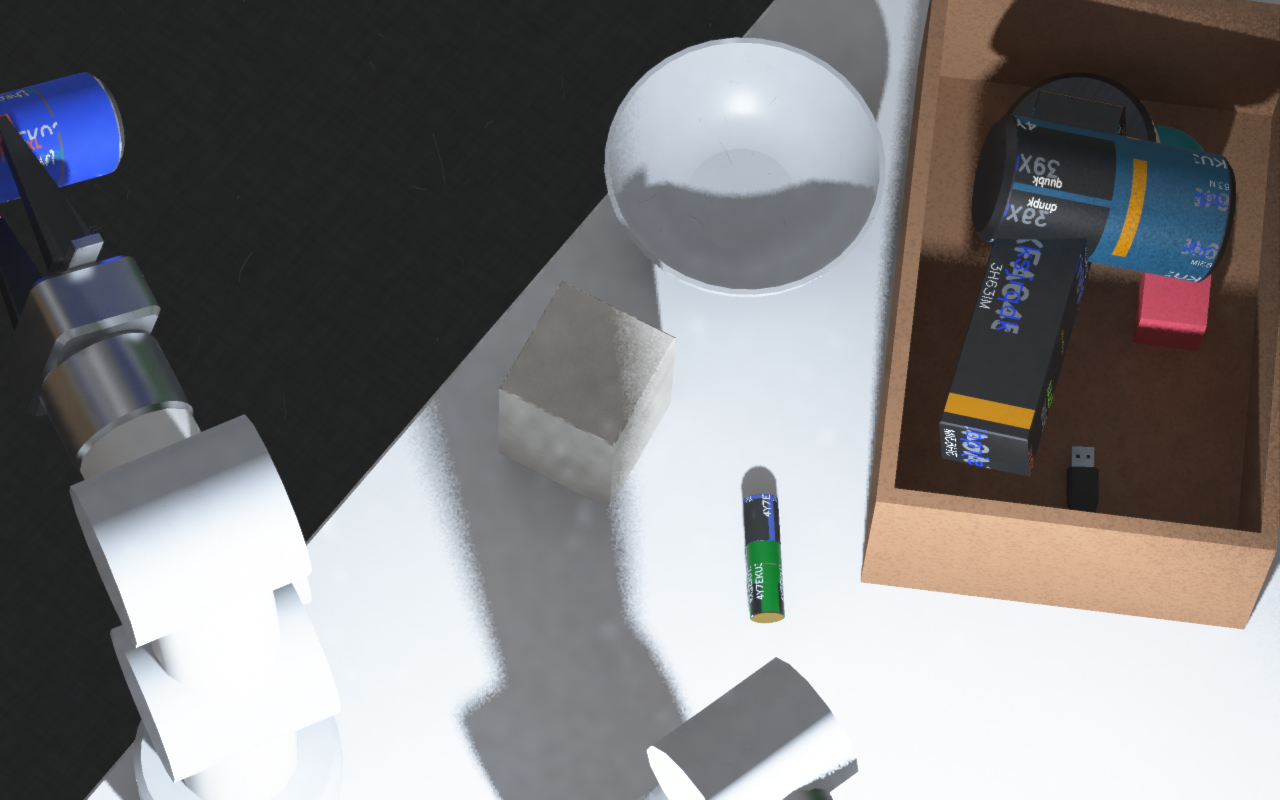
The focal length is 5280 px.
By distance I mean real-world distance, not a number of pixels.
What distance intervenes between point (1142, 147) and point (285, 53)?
1062 millimetres

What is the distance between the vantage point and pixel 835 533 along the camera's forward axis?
274.4 cm

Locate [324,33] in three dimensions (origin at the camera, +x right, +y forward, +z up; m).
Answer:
(-0.216, 3.611, 0.251)

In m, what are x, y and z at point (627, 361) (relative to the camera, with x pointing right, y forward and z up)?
(-0.006, 2.676, 0.020)

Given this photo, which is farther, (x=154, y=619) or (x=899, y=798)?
(x=899, y=798)

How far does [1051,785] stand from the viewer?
8.847ft

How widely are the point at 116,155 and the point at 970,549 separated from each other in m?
0.476

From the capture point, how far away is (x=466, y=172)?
357.6cm

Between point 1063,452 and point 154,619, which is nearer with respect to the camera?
point 154,619

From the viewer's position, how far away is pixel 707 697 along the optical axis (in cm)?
270.9

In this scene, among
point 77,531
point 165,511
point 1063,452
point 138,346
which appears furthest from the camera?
point 77,531

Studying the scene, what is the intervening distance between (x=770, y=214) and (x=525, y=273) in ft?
2.491

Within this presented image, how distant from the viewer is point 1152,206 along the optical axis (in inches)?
104.66

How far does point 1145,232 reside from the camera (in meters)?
2.662

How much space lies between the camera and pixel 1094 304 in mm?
2792

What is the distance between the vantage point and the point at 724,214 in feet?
9.199

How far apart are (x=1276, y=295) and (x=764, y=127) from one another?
302mm
